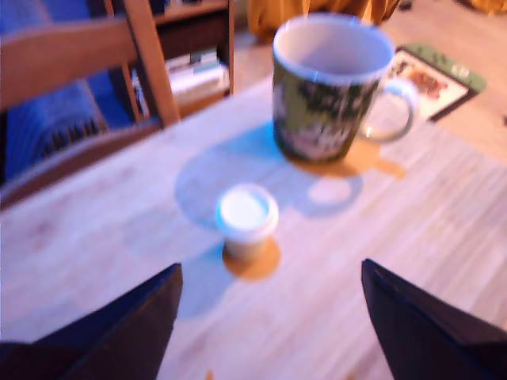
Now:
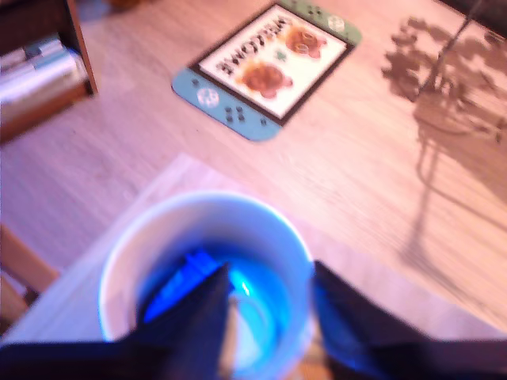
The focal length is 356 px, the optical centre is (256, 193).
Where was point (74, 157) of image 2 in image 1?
hidden
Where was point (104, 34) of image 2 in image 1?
[246, 59]
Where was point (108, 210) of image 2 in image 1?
hidden
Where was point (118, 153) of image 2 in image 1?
hidden
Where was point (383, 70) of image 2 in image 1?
[505, 118]
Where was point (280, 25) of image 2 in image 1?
[403, 66]
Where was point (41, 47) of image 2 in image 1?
[202, 56]
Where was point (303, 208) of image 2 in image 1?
hidden
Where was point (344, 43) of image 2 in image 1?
[466, 89]
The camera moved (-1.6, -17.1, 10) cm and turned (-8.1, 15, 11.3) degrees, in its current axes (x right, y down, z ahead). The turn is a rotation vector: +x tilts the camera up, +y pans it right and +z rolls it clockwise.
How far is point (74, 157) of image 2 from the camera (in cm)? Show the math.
Same point in image 1: hidden, so can't triangulate
Depth ≈ 109.1 cm
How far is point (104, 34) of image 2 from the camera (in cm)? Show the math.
Same point in image 1: (246, 59)
Lens distortion: small
Without the rotation = (246, 59) rotated by (8.1, -15, -11.3) degrees = (111, 4)
Disparity in y = 4 - 34 = -30 px
Pixels from centre = 4 - 193 = -189 px
Depth = (focal length * move down - pixels from centre * move ahead) / disparity = (356 * (-17.1) - (-189) * 10) / (-30) = (-6087.6 - (-1890)) / (-30) = -4197.6 / (-30) = 139.9 cm
